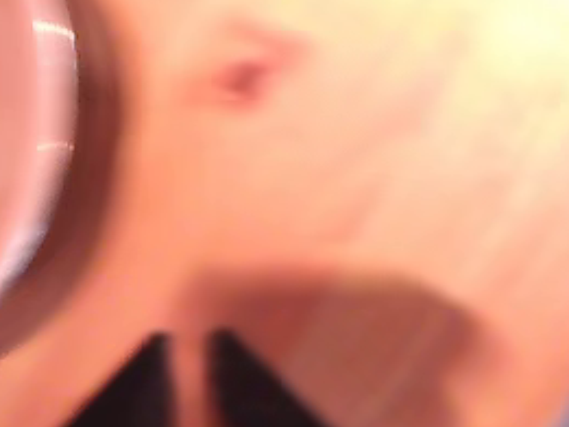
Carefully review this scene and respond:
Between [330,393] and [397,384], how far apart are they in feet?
0.080

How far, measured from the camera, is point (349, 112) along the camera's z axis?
0.358 meters

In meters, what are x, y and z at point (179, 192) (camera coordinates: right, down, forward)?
(-0.039, -0.008, 0.373)

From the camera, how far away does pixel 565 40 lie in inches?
13.56

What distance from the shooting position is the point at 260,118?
1.196ft

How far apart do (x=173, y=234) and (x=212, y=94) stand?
2.18 inches

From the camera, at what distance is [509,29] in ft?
1.138

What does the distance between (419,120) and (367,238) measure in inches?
1.80

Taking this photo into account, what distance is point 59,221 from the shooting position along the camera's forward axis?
15.10 inches

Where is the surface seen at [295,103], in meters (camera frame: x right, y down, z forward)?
(0.004, -0.040, 0.362)

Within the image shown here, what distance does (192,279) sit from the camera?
376 mm

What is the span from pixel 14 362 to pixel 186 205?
0.320 feet

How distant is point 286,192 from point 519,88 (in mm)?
88

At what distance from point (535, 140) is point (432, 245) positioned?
0.050 metres

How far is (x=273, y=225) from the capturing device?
0.368 metres

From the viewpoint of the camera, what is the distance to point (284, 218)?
14.44 inches

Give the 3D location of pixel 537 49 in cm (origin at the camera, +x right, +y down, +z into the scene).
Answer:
(8.5, -5.6, 34.6)

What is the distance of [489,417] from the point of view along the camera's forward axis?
36.2cm
